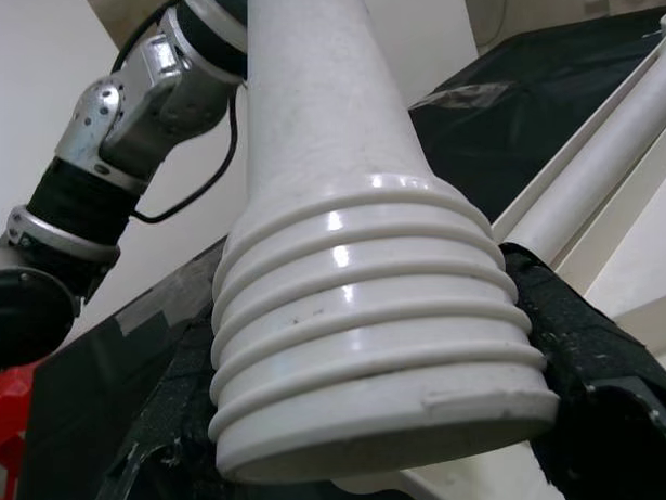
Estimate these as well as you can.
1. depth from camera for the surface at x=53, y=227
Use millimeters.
281
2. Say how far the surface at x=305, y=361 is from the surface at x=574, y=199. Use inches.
11.7
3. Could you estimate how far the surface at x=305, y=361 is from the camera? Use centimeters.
5.4
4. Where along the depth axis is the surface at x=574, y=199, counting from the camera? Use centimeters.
29.6
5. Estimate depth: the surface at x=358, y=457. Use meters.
0.064
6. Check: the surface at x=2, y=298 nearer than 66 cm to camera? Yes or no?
yes
